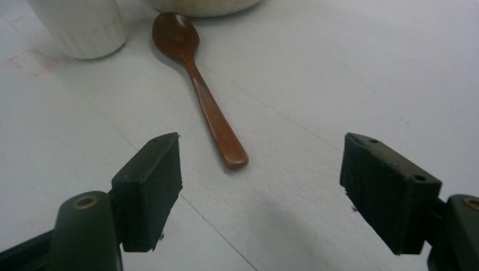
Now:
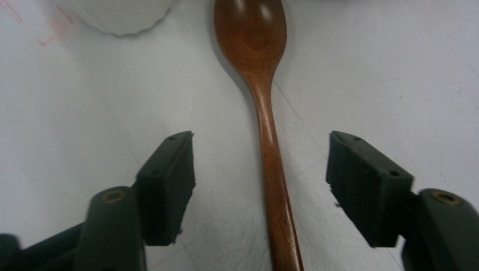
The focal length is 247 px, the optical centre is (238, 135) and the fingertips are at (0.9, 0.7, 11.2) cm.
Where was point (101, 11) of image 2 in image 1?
[79, 37]
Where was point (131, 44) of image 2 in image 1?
[100, 65]
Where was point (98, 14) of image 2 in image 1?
[78, 39]
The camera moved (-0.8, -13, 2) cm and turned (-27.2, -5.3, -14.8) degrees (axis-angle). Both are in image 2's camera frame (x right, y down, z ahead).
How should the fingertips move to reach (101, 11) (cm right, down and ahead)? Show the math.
Match in image 1: (79, 37)
Lens distortion: small
Corrected for the turn = (79, 37) rotated by (27.2, 5.3, 14.8) degrees = (107, -191)
Parallax in y = -191 - 11 = -202 px
Pixels from centre = -191 - 135 = -326 px
Depth = (focal length · move down - pixels from centre · move ahead) / parallax = (247 · (-13) - (-326) · 2) / (-202) = (-3211 - (-652)) / (-202) = -2559 / (-202) = 12.7 cm
Right of the camera ≈ -7.2 cm
Down from the camera ≈ -6.4 cm
Offset = (right, down, depth) - fingertips = (-7.2, -6.4, 12.7) - (0.9, 0.7, 11.2) = (-8.1, -7.1, 1.5) cm
Would the fingertips close on that exact spot? no
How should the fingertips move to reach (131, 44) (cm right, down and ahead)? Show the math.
Match in image 1: (100, 65)
Lens distortion: small
Corrected for the turn = (100, 65) rotated by (27.2, 5.3, 14.8) degrees = (133, -132)
Parallax in y = -132 - 44 = -176 px
Pixels from centre = -132 - 135 = -267 px
Depth = (focal length · move down - pixels from centre · move ahead) / parallax = (247 · (-13) - (-267) · 2) / (-176) = (-3211 - (-534)) / (-176) = -2677 / (-176) = 15.2 cm
Right of the camera = (x - centre x) · depth / focal length = (131 - 238) · 15.2 / 247 = -6.6 cm
Down from the camera = (y - centre y) · depth / focal length = (44 - 135) · 15.2 / 247 = -5.6 cm
Offset = (right, down, depth) - fingertips = (-6.6, -5.6, 15.2) - (0.9, 0.7, 11.2) = (-7.5, -6.3, 4.0) cm
Would the fingertips close on that exact spot? no
